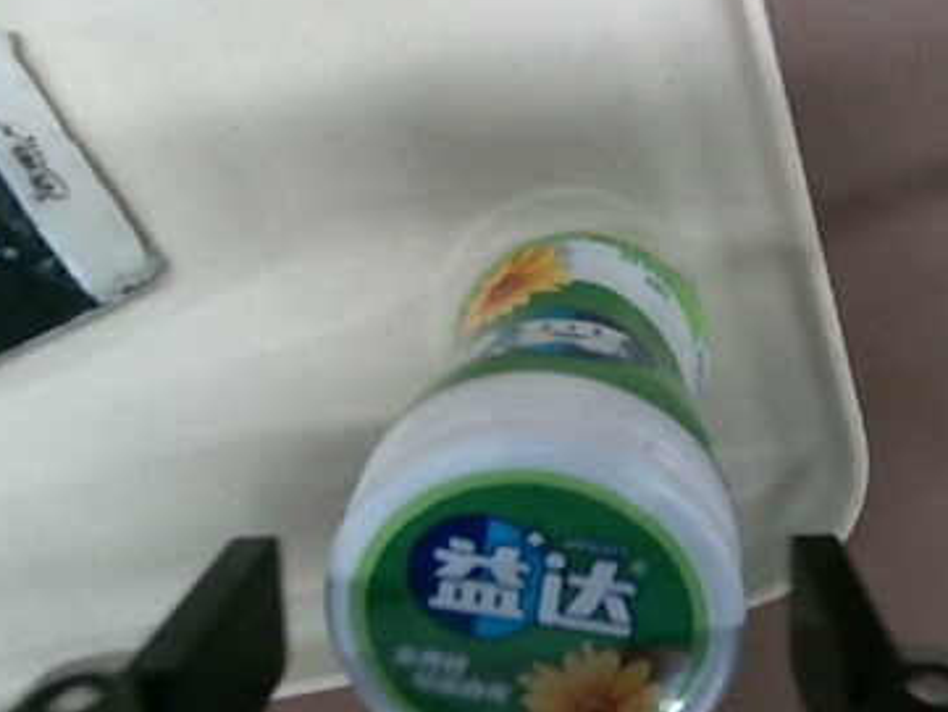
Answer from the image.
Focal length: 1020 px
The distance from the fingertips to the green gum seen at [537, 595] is 1.1 inches.
